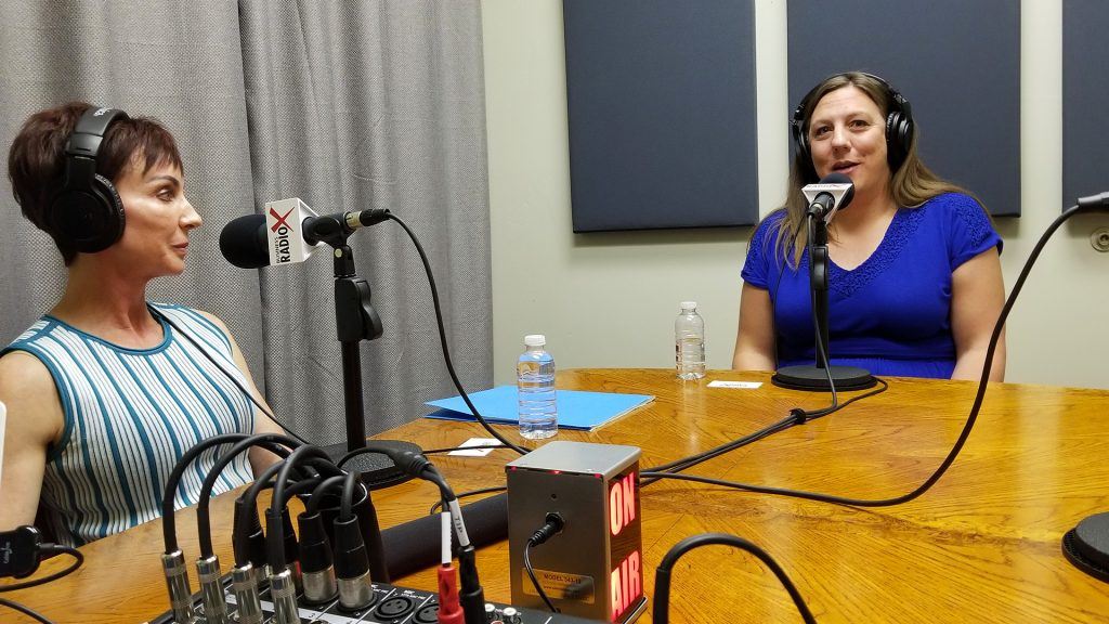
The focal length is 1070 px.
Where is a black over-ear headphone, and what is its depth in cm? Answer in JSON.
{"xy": [88, 189], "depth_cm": 153.2}
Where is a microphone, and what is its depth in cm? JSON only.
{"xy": [288, 233], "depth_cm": 133.9}
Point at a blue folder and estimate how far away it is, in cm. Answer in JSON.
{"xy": [564, 401], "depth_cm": 183.8}
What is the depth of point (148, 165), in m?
1.675
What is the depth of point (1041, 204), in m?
2.747
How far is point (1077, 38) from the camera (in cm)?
263.8
